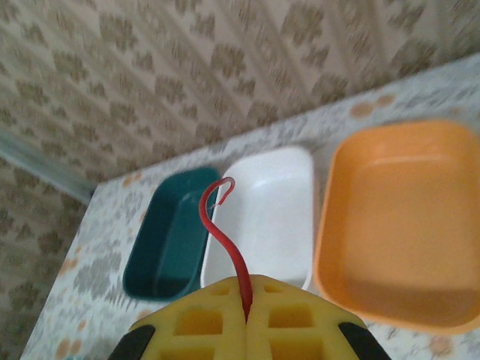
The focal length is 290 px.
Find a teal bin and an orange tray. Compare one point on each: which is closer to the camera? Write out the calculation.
Teal bin: pixel (162, 270), depth ≈ 54.5 cm
Orange tray: pixel (397, 255), depth ≈ 35.2 cm
Comparison: 35.2 < 54.5
Answer: orange tray
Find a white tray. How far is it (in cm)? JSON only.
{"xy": [265, 215], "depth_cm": 49.0}
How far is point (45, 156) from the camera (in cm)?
81.4
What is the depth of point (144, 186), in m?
0.743
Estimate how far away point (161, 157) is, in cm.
77.1
